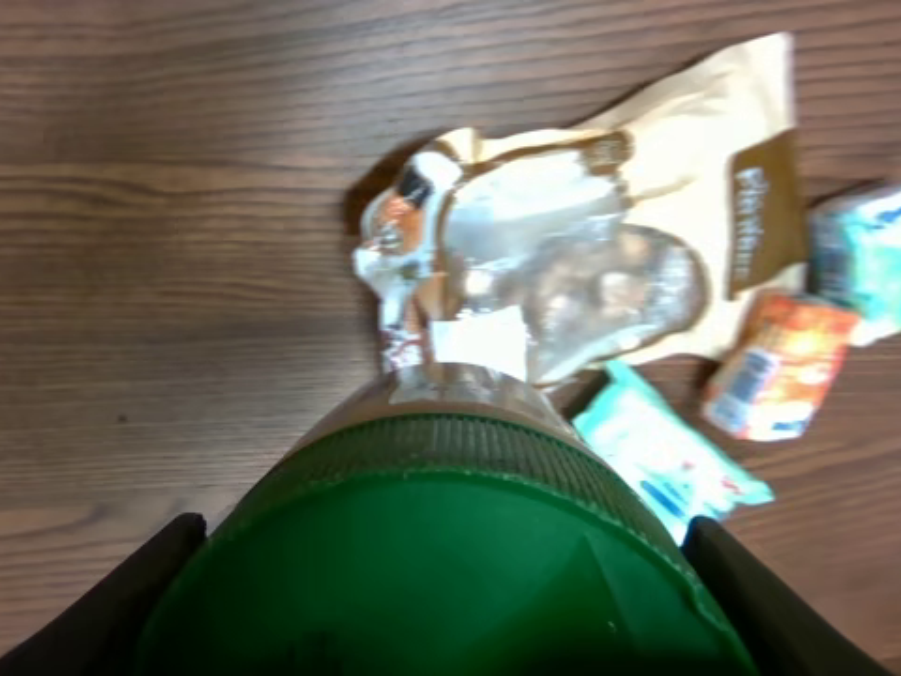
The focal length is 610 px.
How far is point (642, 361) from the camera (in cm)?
31.7
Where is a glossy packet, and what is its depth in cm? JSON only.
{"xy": [588, 241], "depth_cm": 26.9}
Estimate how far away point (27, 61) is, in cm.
23.5
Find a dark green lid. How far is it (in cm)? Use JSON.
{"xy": [438, 547], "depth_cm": 6.3}
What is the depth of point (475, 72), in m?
0.263
